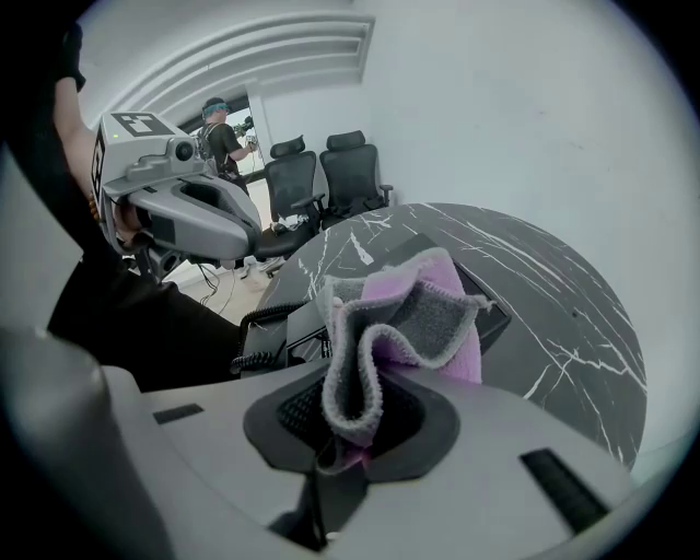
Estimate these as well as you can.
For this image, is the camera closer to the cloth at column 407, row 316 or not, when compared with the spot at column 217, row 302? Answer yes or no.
Yes.
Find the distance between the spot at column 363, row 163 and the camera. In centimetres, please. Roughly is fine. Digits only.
128
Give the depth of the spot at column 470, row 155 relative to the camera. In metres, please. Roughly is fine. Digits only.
0.53
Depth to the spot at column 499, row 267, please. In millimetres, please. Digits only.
247
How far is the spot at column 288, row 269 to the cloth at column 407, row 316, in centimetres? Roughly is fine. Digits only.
29
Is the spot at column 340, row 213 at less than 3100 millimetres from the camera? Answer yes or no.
Yes.
